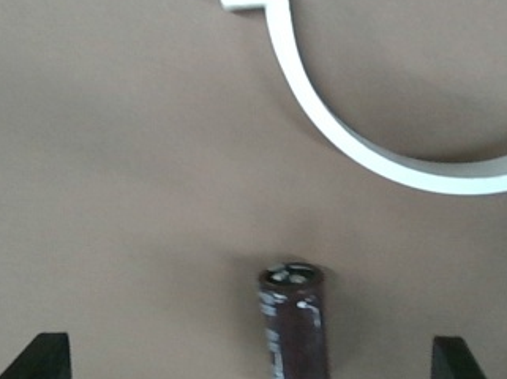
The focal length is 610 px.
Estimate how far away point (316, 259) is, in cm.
27.9
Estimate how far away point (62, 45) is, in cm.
26.5
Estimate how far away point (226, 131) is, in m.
0.269
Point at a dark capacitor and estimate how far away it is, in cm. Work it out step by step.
Pixel: (299, 338)
Edges: (267, 343), (327, 339)
Apparent span = √((327 - 267)² + (343 - 339)²) = 60 px
Physical span ≈ 2.6 cm
Depth = focal length × physical span / apparent span = 610 × 2.6 / 60 = 26.4 cm
